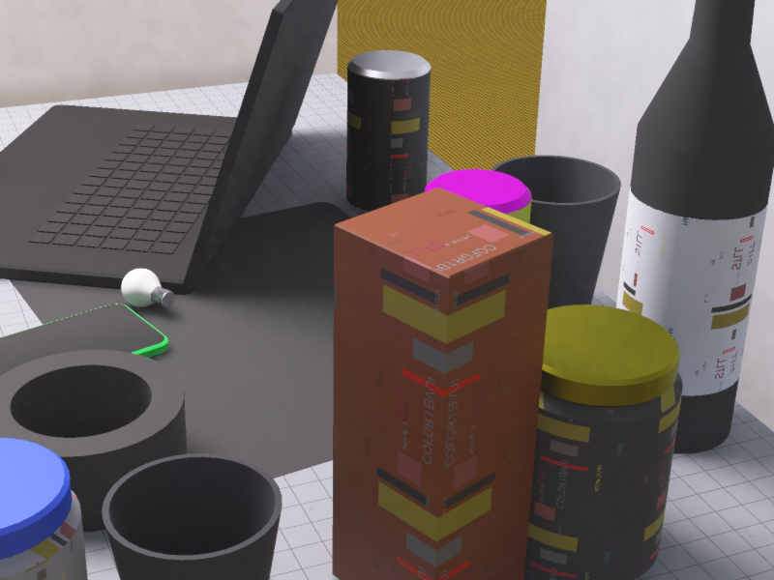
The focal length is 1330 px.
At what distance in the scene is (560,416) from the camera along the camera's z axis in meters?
0.620

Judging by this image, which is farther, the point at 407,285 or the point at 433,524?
the point at 433,524

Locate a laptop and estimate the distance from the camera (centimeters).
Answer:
[152,173], 111.5 centimeters

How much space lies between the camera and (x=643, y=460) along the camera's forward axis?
631 mm

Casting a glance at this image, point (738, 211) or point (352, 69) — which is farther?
point (352, 69)

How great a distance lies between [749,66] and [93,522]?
1.379 feet

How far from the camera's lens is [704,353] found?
0.749 m

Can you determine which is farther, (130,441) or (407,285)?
(130,441)

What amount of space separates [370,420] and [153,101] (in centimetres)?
78.4

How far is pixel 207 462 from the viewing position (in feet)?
2.063

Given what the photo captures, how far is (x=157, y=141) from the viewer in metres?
1.183

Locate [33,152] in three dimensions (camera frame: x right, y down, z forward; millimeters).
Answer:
(-308, -120, 1155)

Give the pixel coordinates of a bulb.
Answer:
[145, 289]

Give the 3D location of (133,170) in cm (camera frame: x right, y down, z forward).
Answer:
(-21.4, -10.1, 112.1)

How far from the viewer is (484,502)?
61.7 centimetres

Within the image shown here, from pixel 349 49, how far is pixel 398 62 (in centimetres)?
354.3

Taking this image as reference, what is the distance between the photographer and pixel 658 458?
0.638m

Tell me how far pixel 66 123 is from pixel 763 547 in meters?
0.775

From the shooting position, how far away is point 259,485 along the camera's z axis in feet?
2.029
